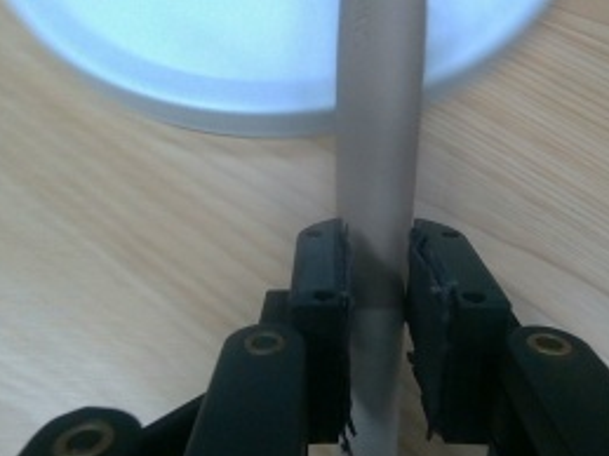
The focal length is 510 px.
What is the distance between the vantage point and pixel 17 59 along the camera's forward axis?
17.5 centimetres

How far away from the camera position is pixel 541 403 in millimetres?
59

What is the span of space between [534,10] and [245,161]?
10.2 centimetres

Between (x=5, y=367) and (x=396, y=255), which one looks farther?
(x=5, y=367)

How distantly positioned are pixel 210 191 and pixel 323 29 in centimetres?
6.1

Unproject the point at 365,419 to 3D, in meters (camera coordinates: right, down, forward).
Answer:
(0.012, 0.036, 0.095)

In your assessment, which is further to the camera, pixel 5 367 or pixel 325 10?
pixel 325 10

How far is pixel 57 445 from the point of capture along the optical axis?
5.7 cm

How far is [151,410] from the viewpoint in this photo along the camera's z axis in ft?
0.428

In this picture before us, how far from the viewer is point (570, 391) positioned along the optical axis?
0.060 meters

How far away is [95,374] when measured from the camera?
0.135 m

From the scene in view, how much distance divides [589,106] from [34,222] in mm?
171

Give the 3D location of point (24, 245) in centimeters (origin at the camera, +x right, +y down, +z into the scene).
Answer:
(-8.0, 0.5, 15.0)

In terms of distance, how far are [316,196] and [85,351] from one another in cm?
7.6

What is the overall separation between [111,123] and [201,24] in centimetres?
4.2

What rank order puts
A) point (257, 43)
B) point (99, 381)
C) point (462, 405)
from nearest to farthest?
1. point (462, 405)
2. point (99, 381)
3. point (257, 43)

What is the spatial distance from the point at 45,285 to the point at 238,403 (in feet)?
0.349

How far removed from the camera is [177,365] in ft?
0.441

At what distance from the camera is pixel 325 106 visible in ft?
0.487

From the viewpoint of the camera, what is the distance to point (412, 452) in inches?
4.77

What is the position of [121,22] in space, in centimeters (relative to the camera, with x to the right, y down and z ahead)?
(-5.7, -6.5, 16.5)

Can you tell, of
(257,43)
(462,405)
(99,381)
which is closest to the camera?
(462,405)

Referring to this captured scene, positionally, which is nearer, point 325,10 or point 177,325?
point 177,325
